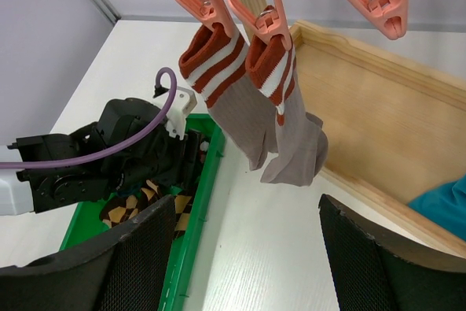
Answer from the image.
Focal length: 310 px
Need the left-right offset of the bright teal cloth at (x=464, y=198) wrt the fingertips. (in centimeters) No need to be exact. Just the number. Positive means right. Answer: 30
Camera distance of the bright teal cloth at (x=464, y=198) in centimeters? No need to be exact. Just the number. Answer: 42
